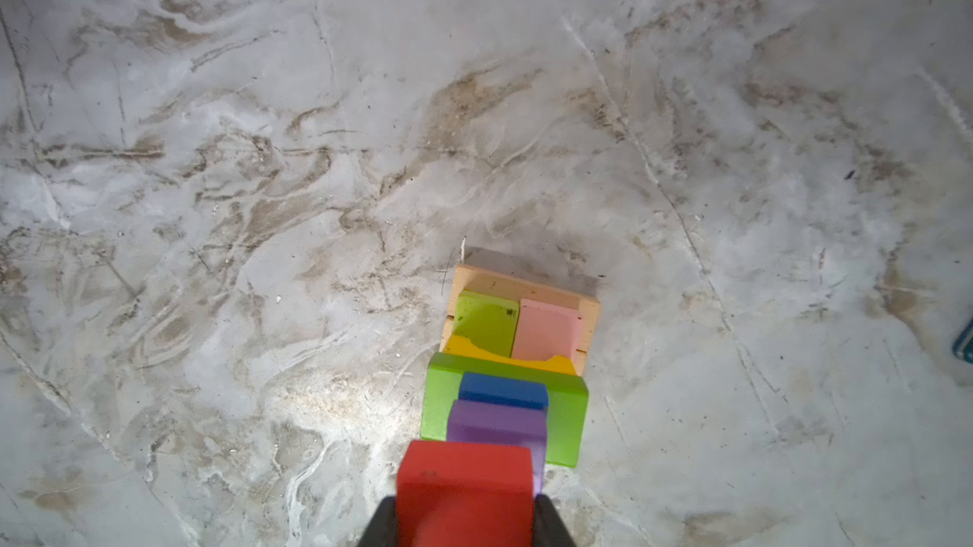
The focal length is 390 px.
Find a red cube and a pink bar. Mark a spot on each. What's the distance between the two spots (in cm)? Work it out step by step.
Red cube: at (465, 528), depth ≈ 8.6 cm
Pink bar: at (547, 329), depth ≈ 18.3 cm
Difference across the image ≈ 5.0 cm
Depth difference = 18.3 − 8.6 = 9.7 cm
Distance = √(difference across the image² + depth difference²) = √(5.0² + 9.7²) = 10.9 cm
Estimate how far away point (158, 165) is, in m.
0.22
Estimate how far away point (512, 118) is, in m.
0.20
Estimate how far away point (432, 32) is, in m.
0.20
